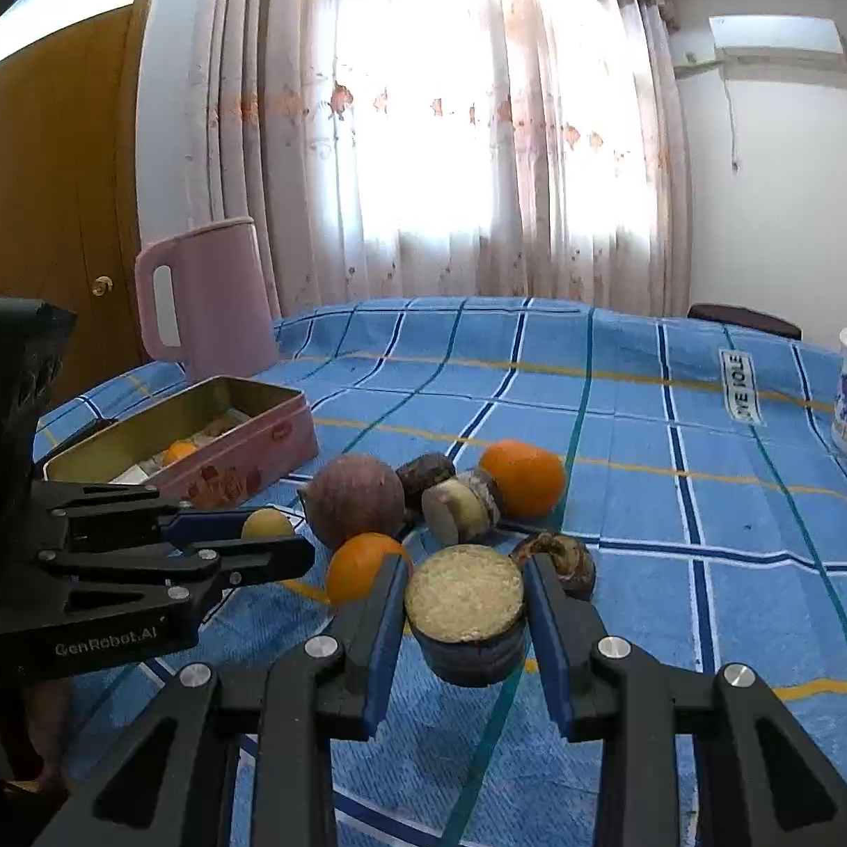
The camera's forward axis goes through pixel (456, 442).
Estimate the offset from the camera to the pink jug in centimeters, expressed along x right, y up, z backward. [-30.5, 17.2, -46.6]
